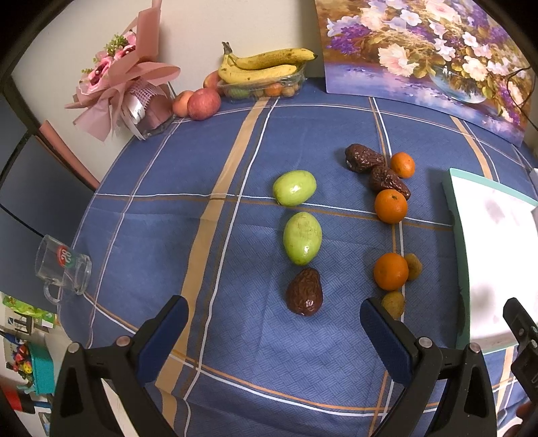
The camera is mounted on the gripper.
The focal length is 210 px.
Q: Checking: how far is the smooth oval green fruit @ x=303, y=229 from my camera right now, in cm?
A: Approx. 18.7 centimetres.
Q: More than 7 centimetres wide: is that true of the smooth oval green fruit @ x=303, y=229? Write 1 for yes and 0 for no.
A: 0
